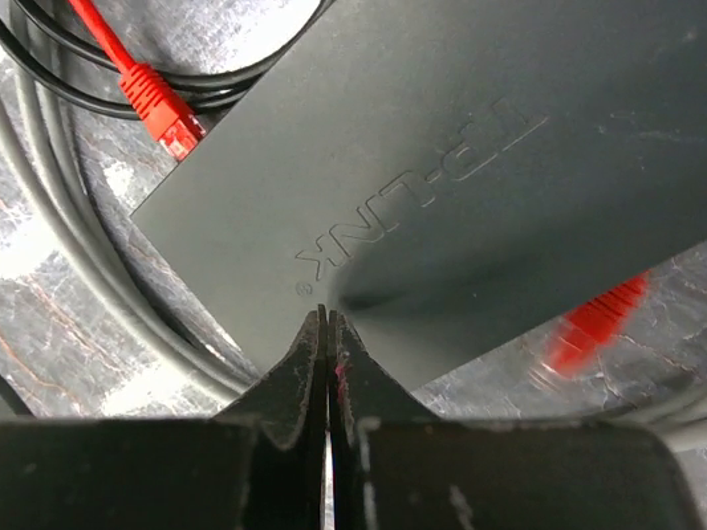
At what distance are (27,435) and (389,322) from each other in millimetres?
125

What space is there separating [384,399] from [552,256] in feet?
0.229

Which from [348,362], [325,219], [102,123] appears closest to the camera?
[348,362]

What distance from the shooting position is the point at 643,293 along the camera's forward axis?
15.8 cm

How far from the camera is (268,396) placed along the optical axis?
3.48 inches

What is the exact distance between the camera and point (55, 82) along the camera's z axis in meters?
0.169

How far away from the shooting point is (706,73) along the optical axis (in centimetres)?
11.2

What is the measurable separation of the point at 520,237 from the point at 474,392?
75 mm

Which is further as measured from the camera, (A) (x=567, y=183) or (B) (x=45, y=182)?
(B) (x=45, y=182)

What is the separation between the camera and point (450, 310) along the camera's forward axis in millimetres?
147

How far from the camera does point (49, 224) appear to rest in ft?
0.535

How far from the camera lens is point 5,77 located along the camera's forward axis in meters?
0.191

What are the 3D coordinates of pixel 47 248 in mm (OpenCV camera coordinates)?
(-132, -7, 217)

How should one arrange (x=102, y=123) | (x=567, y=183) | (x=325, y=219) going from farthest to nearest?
(x=102, y=123), (x=325, y=219), (x=567, y=183)

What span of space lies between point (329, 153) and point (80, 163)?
0.116m

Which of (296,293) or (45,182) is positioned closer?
(296,293)

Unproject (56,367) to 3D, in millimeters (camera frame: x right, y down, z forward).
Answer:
(-142, 49, 243)

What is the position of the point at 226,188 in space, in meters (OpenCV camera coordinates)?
(-0.038, -0.023, 0.154)

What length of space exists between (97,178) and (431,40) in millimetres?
141

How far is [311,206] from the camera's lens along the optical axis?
147 mm

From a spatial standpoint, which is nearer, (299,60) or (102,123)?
(299,60)

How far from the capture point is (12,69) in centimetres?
18.9

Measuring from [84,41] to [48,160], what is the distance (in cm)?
4.7
